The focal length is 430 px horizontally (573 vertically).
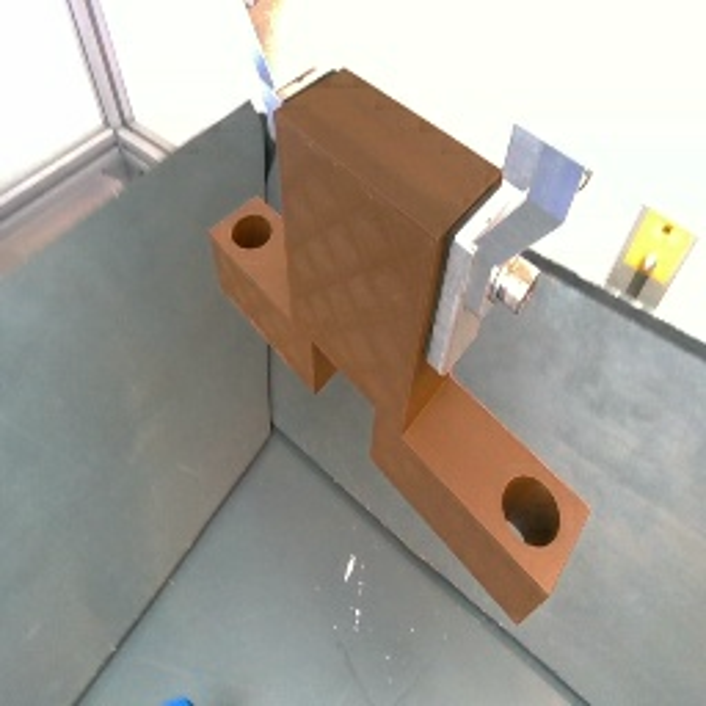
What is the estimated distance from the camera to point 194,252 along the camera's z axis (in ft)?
1.236

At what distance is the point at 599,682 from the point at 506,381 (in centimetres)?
17.4

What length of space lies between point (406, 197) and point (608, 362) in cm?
26.0

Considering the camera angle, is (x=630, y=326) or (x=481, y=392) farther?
(x=481, y=392)

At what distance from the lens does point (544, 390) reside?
1.055 ft

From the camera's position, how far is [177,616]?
1.129 ft

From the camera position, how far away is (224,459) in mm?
387

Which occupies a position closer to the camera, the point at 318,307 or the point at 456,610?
the point at 318,307

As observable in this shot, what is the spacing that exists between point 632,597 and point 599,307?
153mm

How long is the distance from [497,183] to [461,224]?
1.6cm

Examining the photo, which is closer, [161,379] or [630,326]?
[630,326]

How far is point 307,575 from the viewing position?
36.2 cm

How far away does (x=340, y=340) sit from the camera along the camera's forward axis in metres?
0.152

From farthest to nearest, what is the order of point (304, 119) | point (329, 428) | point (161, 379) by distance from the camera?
1. point (329, 428)
2. point (161, 379)
3. point (304, 119)

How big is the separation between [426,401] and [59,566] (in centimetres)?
29.3

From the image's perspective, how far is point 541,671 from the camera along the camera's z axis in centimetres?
32.8

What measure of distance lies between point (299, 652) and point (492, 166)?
31.2cm

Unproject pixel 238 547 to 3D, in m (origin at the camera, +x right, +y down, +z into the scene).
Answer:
(-0.092, 0.124, 0.372)

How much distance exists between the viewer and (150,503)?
34.6 centimetres

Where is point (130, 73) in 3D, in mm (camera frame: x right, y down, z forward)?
(-343, -341, 686)

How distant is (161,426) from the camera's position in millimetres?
354

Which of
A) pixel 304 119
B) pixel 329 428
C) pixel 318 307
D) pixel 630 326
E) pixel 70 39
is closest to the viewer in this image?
pixel 304 119

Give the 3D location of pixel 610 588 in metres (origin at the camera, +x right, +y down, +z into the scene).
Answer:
(0.189, 0.124, 0.304)
